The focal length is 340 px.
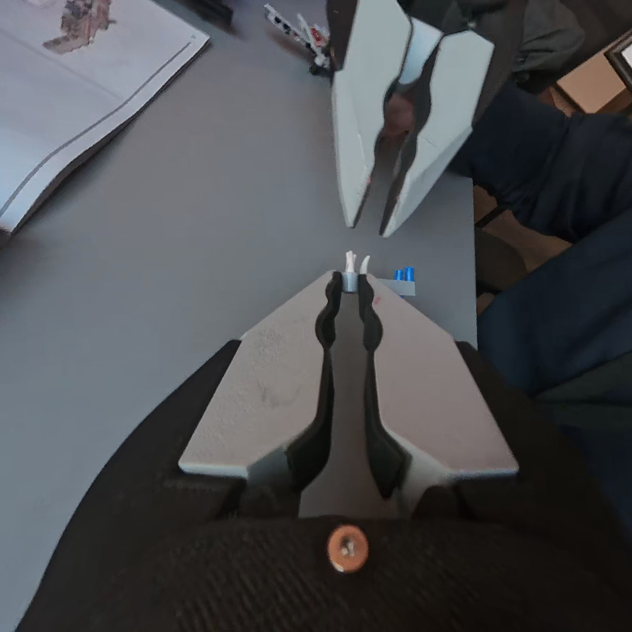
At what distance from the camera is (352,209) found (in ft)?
0.49

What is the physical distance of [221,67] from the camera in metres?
0.24

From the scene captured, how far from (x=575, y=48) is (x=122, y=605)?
121.5 cm

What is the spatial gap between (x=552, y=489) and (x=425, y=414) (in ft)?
0.08

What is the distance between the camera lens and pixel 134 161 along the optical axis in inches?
6.99

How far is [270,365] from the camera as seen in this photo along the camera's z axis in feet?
0.29

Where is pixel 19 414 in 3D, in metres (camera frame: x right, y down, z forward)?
(-0.091, 0.031, 0.120)

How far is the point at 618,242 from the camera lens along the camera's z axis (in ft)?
0.82

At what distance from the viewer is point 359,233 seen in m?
0.23

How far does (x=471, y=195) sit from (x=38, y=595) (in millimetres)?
373

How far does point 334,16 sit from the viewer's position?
0.14 metres

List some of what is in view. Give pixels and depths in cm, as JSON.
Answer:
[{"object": "grey table", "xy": [206, 254], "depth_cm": 17.3}, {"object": "open instruction booklet", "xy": [53, 75], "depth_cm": 17.6}]

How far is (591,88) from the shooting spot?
345.8 cm

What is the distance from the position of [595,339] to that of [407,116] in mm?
204

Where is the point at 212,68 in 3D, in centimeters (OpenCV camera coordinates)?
(-6.7, -16.5, 23.4)
